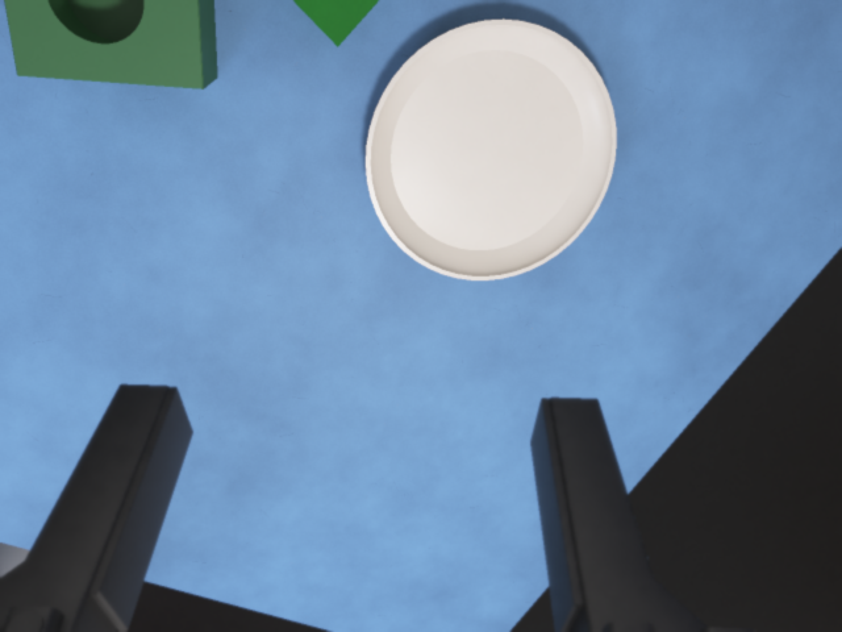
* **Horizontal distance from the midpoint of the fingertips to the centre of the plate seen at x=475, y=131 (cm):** 9.0
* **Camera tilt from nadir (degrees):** 28
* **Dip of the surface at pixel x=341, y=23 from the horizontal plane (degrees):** 0
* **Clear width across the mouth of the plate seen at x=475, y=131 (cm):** 13.4
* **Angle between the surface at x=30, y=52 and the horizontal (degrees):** 0
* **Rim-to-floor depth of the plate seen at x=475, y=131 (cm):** 1.1
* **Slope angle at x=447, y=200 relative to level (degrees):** 0
